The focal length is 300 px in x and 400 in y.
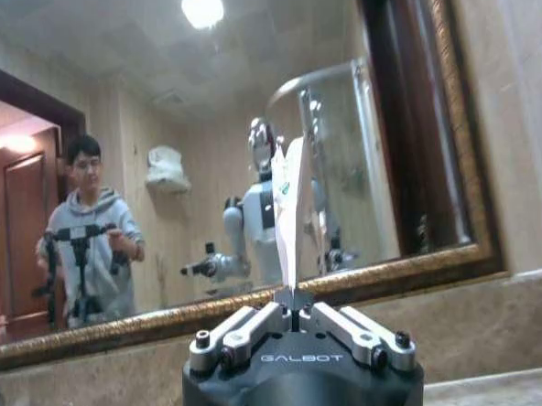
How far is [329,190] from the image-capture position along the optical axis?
2.427 meters

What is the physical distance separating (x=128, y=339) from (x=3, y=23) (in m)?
1.932

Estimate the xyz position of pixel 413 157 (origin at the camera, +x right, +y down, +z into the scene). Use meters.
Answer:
(0.652, -0.156, 1.354)

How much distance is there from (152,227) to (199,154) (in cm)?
75.6

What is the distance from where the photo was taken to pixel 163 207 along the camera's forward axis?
2.414 m

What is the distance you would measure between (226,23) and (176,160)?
2.971 ft

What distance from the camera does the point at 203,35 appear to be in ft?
6.769

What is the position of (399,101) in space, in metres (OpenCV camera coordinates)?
(0.613, -0.362, 1.411)

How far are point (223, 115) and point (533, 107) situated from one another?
2484mm

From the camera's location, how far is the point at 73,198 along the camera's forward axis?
1598mm

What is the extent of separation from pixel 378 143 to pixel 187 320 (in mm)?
1436

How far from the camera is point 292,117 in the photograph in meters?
2.369

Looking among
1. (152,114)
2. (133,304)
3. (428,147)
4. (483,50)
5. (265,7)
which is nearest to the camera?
(483,50)

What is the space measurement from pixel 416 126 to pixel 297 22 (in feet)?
3.887

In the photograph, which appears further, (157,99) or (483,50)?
(157,99)

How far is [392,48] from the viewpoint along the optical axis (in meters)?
1.424

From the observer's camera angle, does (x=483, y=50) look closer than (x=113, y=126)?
Yes

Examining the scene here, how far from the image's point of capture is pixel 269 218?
1.281 meters

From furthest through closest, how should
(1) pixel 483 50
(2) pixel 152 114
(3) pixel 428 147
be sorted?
(2) pixel 152 114 > (3) pixel 428 147 > (1) pixel 483 50

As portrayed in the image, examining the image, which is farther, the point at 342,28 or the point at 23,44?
the point at 342,28

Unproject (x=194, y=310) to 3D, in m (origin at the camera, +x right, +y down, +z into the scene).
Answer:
(-0.155, 0.164, 0.608)

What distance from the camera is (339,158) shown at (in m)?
2.481

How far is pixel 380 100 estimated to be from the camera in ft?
4.815
